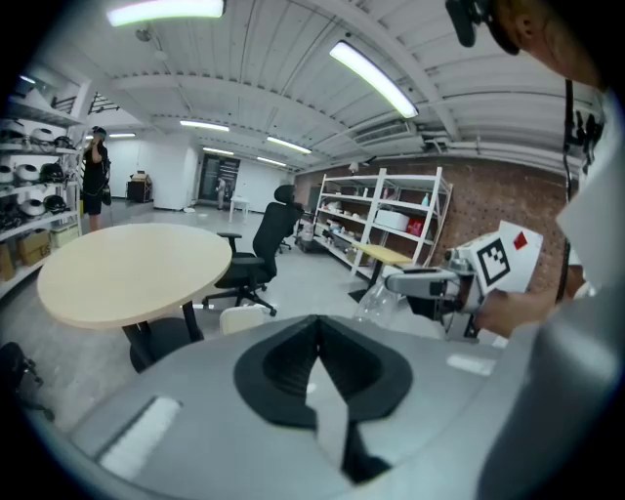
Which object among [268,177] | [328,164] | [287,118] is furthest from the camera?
[268,177]

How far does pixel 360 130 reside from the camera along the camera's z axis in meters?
2.42

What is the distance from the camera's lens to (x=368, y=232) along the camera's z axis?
2.40 meters

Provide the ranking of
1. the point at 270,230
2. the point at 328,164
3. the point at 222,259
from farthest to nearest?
the point at 328,164 → the point at 270,230 → the point at 222,259

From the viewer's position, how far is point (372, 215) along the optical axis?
7.642 feet

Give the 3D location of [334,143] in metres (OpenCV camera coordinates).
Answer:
(0.552, -2.655, 3.378)

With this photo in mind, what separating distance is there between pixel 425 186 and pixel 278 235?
7.297 feet

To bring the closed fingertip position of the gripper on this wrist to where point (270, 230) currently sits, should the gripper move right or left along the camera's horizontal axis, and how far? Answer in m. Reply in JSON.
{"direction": "left", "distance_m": 0.360}

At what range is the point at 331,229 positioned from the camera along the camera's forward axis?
3.30 meters

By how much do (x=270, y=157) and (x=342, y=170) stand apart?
290.5 cm

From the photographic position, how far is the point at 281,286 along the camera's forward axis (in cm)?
172.2

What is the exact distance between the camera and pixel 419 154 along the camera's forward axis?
6.579 feet

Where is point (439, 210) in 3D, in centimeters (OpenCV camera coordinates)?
(193.3, -52.4, 181.3)

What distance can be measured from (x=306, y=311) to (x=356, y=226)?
2531mm

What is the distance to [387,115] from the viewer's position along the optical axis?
63.07 inches

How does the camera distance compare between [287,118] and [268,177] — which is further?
[268,177]

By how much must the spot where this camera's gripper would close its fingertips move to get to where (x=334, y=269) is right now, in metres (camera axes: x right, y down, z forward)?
(0.379, 0.392, 2.538)

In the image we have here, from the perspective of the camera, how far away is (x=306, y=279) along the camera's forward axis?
6.659 ft

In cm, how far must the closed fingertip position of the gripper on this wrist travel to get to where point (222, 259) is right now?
64.1

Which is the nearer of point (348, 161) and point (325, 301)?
point (325, 301)

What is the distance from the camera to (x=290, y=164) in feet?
17.43

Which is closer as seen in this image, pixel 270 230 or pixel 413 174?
pixel 270 230

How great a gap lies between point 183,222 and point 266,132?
3255 millimetres

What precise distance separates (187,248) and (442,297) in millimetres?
904

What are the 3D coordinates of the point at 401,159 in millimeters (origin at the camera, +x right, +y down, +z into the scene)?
(1740, -1675, 2404)

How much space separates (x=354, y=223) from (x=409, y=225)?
153.0cm

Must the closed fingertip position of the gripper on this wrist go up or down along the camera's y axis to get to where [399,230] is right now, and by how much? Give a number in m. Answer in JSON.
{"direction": "up", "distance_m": 0.255}
